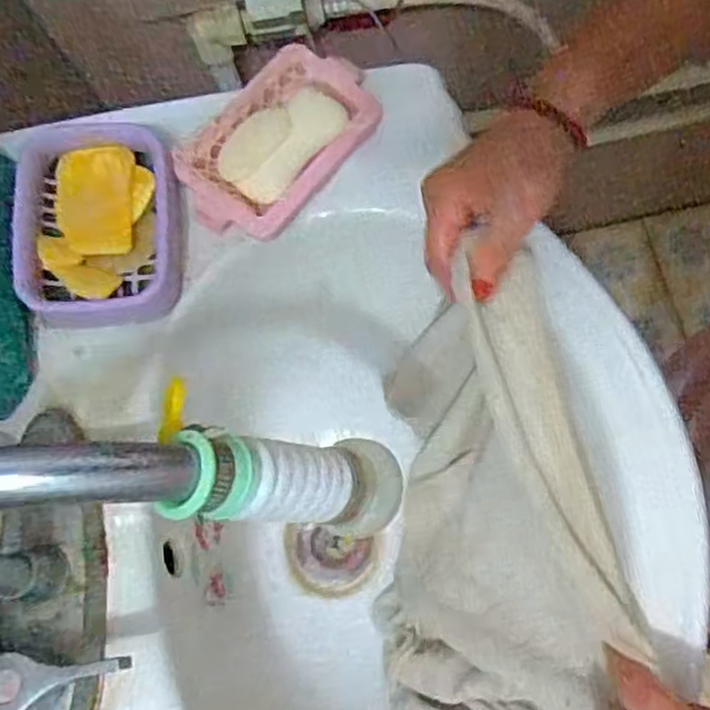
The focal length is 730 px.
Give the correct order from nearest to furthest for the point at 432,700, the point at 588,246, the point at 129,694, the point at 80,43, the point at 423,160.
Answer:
the point at 129,694
the point at 432,700
the point at 423,160
the point at 588,246
the point at 80,43

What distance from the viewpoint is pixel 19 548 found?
0.41 m

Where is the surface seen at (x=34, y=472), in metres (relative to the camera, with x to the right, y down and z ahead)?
(-0.085, 0.032, 0.214)

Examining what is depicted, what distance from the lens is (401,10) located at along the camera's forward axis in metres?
0.73

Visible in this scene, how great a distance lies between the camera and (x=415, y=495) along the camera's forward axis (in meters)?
0.53

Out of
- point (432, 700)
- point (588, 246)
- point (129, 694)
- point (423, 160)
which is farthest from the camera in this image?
point (588, 246)

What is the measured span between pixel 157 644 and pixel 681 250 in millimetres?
513

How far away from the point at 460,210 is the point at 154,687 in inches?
11.76

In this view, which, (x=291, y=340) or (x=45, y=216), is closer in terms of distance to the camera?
(x=45, y=216)

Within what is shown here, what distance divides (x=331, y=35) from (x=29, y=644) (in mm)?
594

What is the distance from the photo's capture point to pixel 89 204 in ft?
1.56

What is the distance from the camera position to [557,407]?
394mm

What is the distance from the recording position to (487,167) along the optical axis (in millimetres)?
372

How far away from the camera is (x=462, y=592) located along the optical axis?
1.582 ft

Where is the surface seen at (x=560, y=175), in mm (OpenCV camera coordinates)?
(104, -91, 358)

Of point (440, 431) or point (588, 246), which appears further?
point (588, 246)

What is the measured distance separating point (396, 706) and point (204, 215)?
34.2 cm

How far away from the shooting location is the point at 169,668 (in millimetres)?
415

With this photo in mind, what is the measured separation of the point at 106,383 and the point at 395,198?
0.22 meters

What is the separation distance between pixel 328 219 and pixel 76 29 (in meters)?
0.36

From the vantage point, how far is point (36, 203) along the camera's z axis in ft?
1.56

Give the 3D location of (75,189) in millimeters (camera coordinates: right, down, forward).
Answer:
(-170, -103, 479)

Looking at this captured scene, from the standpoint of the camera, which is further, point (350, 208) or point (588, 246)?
point (588, 246)
